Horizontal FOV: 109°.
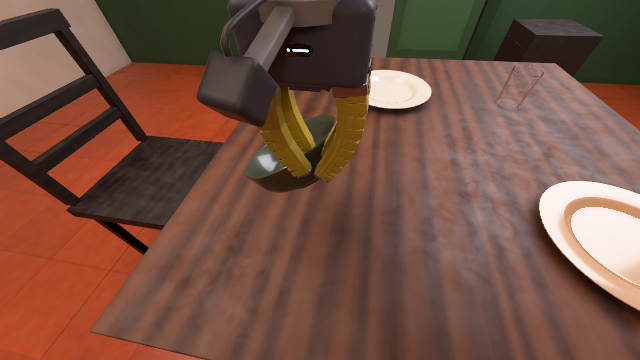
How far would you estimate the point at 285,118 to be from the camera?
0.761 feet

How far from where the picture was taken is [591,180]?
476 millimetres

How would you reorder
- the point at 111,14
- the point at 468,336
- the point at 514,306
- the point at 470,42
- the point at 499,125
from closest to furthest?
the point at 468,336, the point at 514,306, the point at 499,125, the point at 470,42, the point at 111,14

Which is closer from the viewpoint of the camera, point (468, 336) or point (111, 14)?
point (468, 336)

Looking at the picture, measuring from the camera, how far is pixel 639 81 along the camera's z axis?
2216 mm

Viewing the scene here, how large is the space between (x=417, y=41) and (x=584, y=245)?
224.0 centimetres

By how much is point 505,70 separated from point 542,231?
0.707 m

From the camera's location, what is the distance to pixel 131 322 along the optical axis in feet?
1.070

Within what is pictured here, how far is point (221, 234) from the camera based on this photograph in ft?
1.366

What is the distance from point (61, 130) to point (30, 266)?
1.425 metres

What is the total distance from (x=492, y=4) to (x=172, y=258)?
281.9 centimetres

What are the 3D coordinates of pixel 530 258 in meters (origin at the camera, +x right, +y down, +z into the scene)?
(0.340, 0.127, 0.371)

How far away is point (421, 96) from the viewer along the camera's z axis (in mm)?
693

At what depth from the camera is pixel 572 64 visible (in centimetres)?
147.0

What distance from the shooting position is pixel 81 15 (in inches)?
95.98

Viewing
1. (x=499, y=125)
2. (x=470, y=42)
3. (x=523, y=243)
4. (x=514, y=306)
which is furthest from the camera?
(x=470, y=42)

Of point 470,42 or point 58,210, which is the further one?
point 470,42

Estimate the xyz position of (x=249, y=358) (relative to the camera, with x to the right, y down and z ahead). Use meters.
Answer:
(-0.090, 0.229, 0.295)

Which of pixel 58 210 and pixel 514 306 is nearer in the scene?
pixel 514 306

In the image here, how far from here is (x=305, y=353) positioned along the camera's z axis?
29.7 centimetres

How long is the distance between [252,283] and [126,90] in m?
3.117

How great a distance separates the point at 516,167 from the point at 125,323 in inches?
30.21

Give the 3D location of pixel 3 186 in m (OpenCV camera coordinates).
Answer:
(-2.160, 0.044, 1.569)
